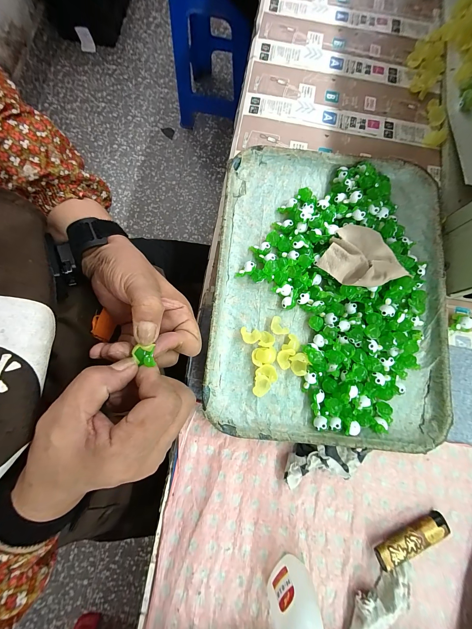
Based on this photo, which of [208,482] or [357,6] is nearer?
[208,482]

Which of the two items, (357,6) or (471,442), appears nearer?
(471,442)

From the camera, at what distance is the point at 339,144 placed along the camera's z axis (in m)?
0.346

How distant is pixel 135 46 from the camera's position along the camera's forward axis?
1373 mm

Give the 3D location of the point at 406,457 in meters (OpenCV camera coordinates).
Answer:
(0.187, 0.157, 0.268)

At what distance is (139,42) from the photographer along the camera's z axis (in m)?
1.390

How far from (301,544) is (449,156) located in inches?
19.98

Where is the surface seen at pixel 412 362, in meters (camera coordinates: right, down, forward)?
(0.194, 0.053, 0.270)

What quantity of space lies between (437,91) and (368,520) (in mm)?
580

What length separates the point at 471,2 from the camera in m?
0.367

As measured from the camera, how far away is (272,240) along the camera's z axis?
29.6cm

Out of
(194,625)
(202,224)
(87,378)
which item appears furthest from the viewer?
(202,224)

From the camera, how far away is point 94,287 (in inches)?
9.65

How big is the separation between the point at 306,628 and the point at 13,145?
488mm

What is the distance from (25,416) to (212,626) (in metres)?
0.265

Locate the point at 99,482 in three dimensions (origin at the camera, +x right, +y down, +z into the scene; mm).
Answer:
(-84, 104, 152)

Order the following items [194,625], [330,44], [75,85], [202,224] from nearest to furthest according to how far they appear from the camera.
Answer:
[194,625]
[330,44]
[202,224]
[75,85]

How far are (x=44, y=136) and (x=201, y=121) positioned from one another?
4.162 feet

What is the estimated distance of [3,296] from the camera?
0.565ft

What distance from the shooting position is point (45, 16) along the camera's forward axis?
1240mm

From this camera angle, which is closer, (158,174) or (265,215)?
(265,215)

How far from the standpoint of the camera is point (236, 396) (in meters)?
0.269

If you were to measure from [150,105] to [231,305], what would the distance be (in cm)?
152.7
